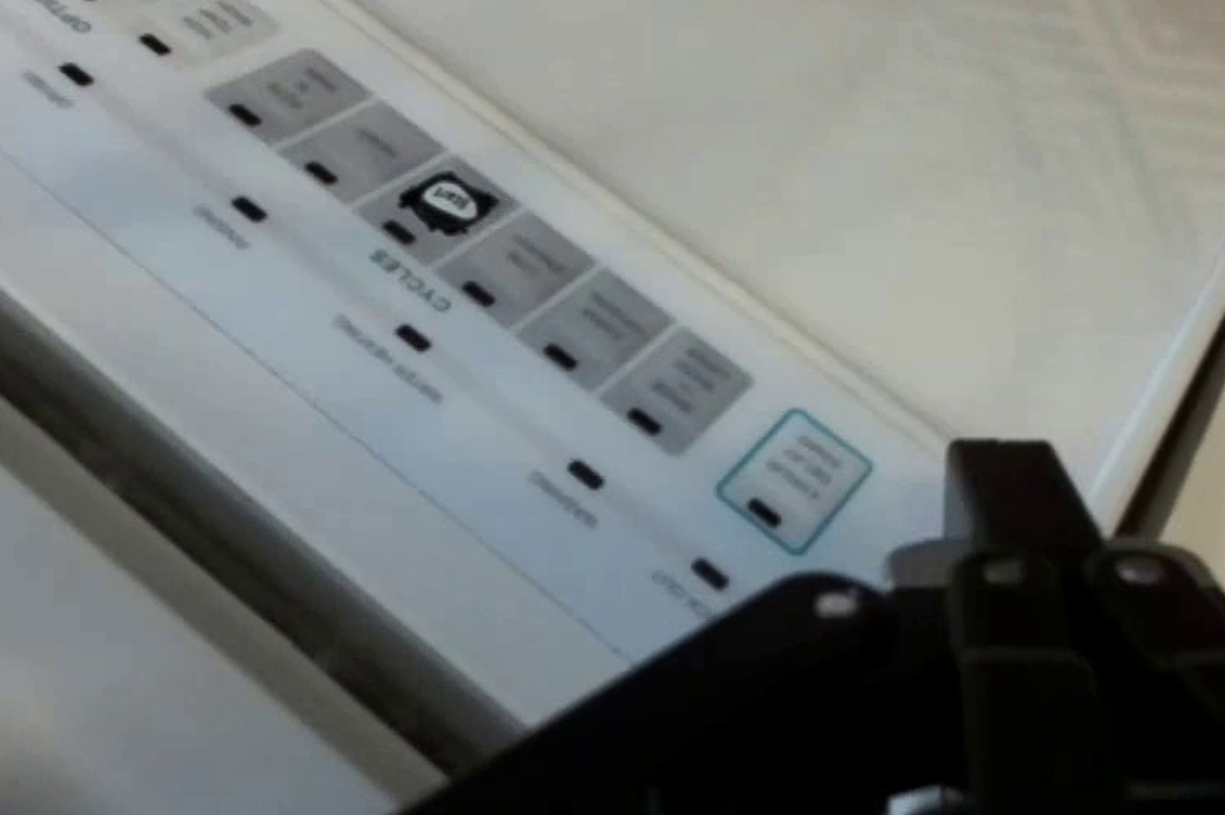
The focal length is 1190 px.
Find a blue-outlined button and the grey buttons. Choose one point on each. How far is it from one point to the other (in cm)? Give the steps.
Blue-outlined button: pixel (800, 484), depth ≈ 20.0 cm
Grey buttons: pixel (598, 330), depth ≈ 20.6 cm
Gap in the image plane ≈ 4.4 cm
Depth gap = 20.6 − 20.0 = 0.6 cm
Total distance = √(gap in the image plane² + depth gap²) = √(4.4² + 0.6²) = 4.4 cm
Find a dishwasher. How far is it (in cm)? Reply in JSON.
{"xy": [717, 112], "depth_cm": 28.2}
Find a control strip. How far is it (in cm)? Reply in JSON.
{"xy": [335, 283], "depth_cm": 19.4}
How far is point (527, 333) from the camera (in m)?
0.20
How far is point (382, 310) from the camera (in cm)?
19.4
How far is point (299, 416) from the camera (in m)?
0.18
